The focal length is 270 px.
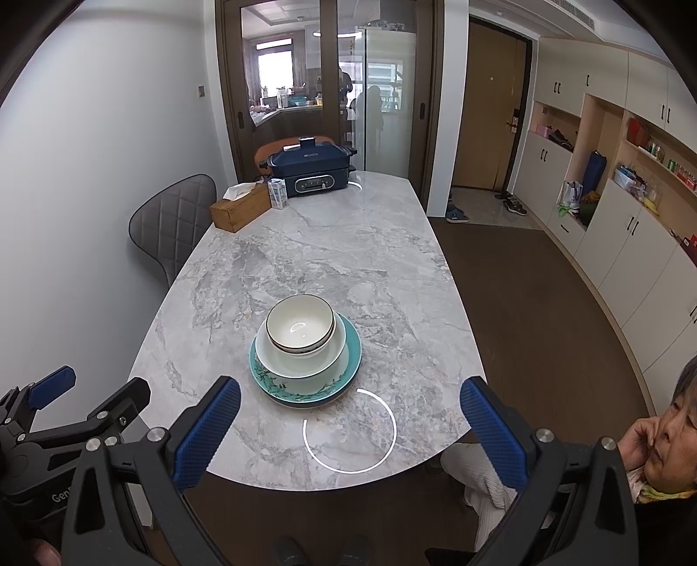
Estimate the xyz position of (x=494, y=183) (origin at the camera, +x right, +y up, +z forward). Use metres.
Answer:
(1.920, 1.574, 2.909)

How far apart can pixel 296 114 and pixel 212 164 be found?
0.757 m

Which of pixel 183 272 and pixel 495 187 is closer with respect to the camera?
pixel 183 272

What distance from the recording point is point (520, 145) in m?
2.377

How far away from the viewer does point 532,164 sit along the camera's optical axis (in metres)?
2.283

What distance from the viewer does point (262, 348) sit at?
0.436m

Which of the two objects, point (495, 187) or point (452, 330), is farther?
point (495, 187)

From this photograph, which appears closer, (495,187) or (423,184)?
(423,184)

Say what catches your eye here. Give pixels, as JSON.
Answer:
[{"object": "seated person", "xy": [662, 440]}]

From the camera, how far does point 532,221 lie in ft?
8.051

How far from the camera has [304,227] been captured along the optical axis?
0.842 m

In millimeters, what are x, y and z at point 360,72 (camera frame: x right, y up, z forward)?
(90, 1753, 1480)

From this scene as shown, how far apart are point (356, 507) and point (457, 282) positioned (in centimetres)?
149.7

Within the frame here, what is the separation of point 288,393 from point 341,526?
0.861m

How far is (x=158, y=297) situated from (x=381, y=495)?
141.2 cm

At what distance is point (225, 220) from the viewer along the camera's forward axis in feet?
2.682

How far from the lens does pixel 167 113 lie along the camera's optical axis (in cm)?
94.0

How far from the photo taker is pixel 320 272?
68.7 centimetres
